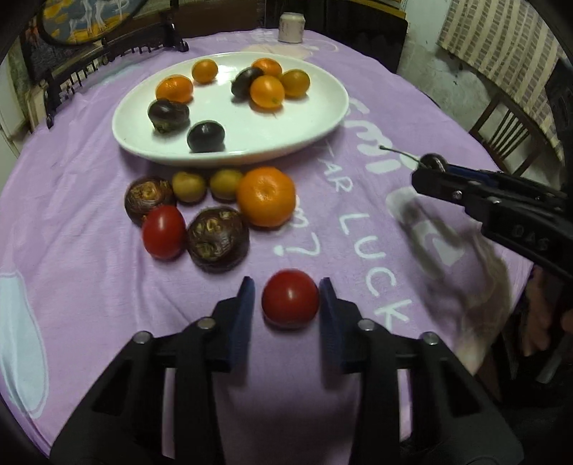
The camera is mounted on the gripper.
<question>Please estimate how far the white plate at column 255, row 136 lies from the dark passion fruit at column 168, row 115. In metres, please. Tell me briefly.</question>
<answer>The distance is about 0.084 m.</answer>
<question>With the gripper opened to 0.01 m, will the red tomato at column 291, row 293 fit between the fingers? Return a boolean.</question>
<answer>False</answer>
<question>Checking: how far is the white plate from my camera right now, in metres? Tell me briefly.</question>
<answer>About 0.186 m.</answer>
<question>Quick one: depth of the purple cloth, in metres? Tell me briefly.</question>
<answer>Somewhere near 0.174 m.</answer>
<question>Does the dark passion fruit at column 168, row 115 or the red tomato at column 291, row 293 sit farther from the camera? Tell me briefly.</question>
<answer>The farther one is the dark passion fruit.</answer>
